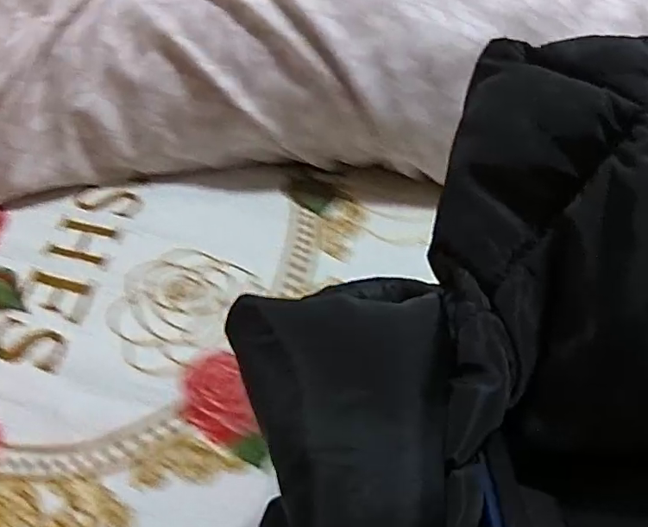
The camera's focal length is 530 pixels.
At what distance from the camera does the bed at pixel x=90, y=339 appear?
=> 0.323 meters.
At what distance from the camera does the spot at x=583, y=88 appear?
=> 0.104 meters.
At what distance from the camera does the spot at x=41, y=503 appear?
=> 0.242 meters.
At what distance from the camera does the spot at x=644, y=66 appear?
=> 0.100 meters.
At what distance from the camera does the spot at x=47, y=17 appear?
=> 0.370 meters.
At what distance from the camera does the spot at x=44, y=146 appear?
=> 0.379 meters.
